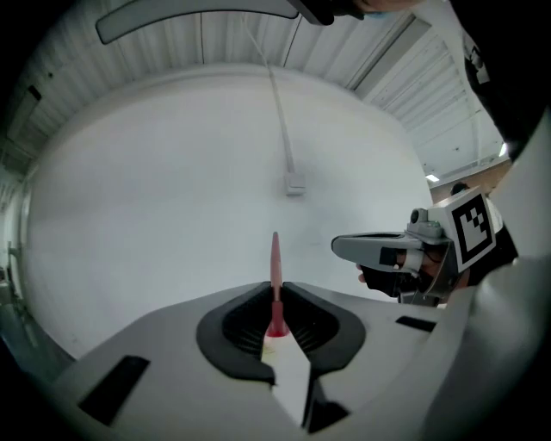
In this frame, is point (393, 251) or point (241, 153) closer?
point (393, 251)

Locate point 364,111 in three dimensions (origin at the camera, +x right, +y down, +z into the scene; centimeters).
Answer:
(87.0, -104.8, 88.5)

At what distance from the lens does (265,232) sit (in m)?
0.505

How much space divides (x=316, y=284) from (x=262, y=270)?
245 mm

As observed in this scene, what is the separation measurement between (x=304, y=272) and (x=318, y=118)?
2.973 ft

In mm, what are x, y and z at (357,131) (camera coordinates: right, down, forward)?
(623, -664, 766)

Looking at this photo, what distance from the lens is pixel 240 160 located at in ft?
1.742

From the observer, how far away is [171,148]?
46.8 centimetres

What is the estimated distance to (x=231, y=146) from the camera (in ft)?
1.745

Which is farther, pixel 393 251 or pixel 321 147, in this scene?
pixel 321 147

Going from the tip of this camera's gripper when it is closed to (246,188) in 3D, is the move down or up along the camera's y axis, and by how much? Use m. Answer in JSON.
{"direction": "up", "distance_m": 0.182}

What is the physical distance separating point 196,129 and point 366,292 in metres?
1.209

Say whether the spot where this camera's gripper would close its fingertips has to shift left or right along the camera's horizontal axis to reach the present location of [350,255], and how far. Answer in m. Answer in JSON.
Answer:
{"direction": "right", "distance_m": 0.081}

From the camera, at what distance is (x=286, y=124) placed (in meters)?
0.620

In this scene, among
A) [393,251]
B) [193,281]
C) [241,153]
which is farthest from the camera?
[241,153]

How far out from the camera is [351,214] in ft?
1.999

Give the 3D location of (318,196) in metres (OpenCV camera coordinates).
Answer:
(0.206, -0.106, 0.583)

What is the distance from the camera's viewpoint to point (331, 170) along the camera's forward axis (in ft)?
2.058

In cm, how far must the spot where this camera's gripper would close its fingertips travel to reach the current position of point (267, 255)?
39.3

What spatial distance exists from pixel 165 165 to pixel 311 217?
694 mm

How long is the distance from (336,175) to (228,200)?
54.9 centimetres

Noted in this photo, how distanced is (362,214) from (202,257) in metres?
0.790

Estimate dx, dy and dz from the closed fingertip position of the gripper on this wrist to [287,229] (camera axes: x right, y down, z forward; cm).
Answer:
(4.2, -1.2, 41.5)

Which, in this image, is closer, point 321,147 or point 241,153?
point 241,153

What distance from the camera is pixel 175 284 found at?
0.397 m

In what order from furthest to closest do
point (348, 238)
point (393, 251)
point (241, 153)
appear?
point (241, 153) > point (348, 238) > point (393, 251)

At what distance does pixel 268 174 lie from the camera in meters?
0.547
